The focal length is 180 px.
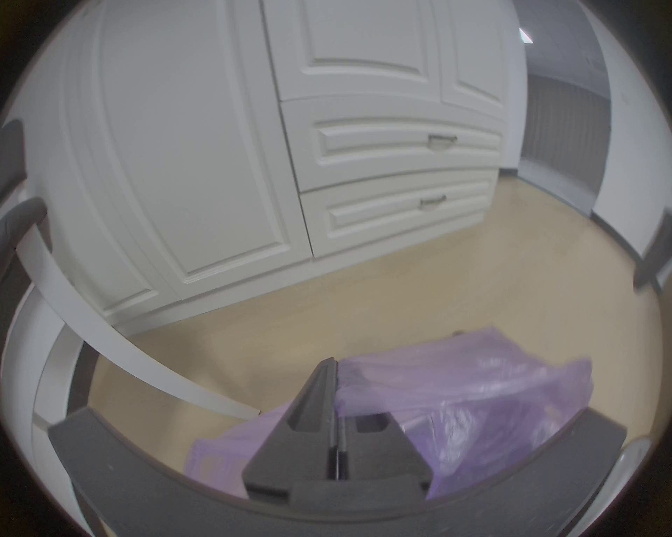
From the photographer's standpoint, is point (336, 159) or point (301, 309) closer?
point (336, 159)

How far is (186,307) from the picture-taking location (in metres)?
0.443

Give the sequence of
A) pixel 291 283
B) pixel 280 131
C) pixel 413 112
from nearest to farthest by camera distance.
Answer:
pixel 280 131 → pixel 413 112 → pixel 291 283

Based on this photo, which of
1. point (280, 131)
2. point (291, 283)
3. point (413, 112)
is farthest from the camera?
point (291, 283)

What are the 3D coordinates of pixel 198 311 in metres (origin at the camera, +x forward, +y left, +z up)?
(0.469, 0.427, -0.131)

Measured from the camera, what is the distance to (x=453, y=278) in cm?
48.1

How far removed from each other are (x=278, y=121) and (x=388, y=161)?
0.260 metres

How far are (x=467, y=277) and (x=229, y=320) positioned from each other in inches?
28.12

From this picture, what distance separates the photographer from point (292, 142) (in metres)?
0.297

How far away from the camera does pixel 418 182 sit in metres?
0.449

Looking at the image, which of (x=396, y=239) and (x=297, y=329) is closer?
(x=297, y=329)

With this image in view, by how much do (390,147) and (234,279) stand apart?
0.509m

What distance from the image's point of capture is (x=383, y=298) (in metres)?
0.465

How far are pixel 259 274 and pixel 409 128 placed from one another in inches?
20.88

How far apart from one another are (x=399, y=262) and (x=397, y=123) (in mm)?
391

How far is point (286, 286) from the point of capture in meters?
0.532

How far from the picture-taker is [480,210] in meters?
0.632

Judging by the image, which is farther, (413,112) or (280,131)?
(413,112)

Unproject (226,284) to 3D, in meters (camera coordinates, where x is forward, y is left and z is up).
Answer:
(0.439, 0.293, -0.041)

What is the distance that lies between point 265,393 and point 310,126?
539 millimetres

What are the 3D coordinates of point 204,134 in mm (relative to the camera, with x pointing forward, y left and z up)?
(231, 235, 240)

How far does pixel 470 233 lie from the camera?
637 mm

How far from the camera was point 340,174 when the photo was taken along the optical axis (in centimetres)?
37.0
